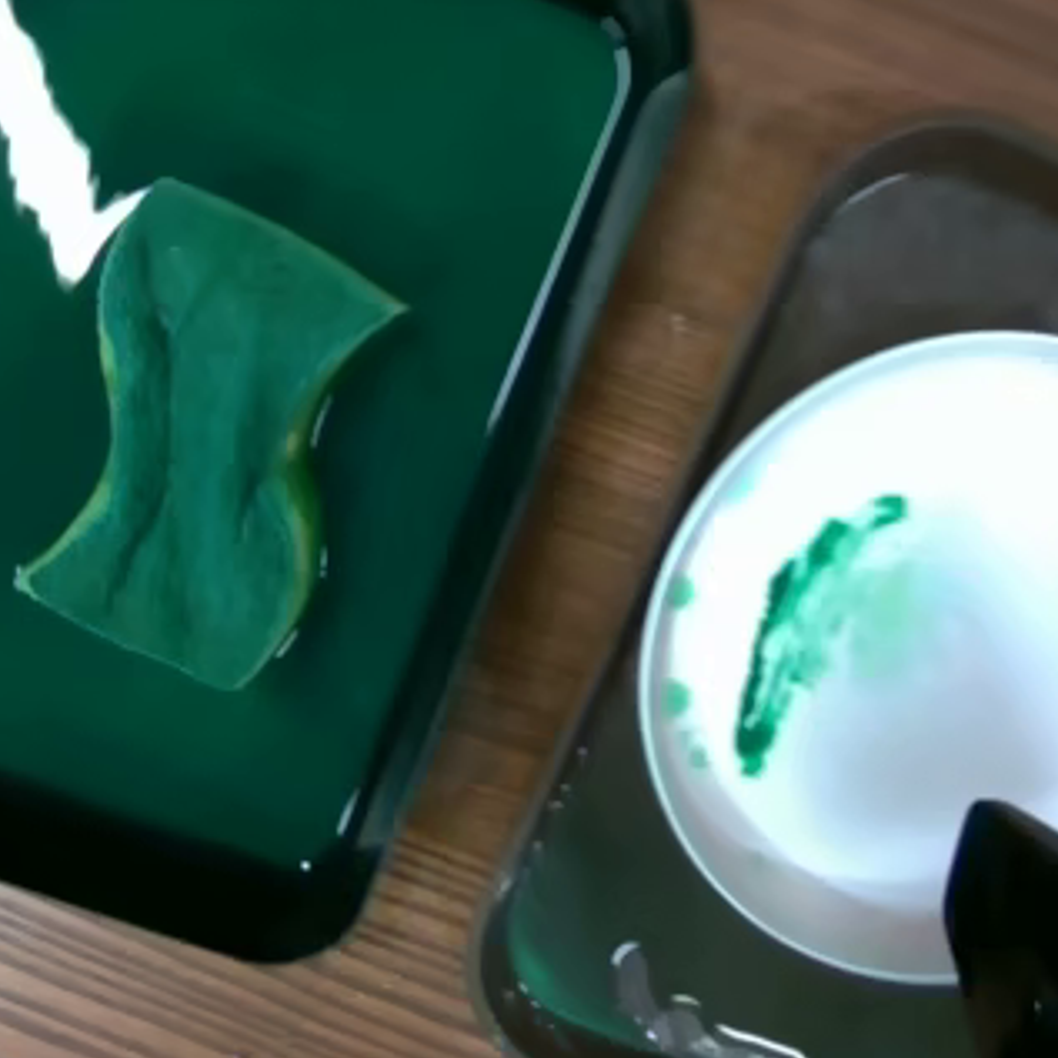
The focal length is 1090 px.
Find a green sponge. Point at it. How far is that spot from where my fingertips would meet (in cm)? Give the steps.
Where the fingertips would meet: at (438, 864), depth: about 9.5 cm
Green sponge: at (175, 572), depth: about 27.2 cm
Forward = object depth - fingertip depth = 27.2 - 9.5 = 17.7 cm
Right of the fingertips: about -6.8 cm
Down from the fingertips: about -1.1 cm
Distance = sqrt(forward^2 + right^2 + down^2) = sqrt(17.7^2 + (-6.8)^2 + (-1.1)^2) = 19.0 cm
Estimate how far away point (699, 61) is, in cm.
29.0
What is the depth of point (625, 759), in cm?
31.7
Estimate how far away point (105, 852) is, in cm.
30.4
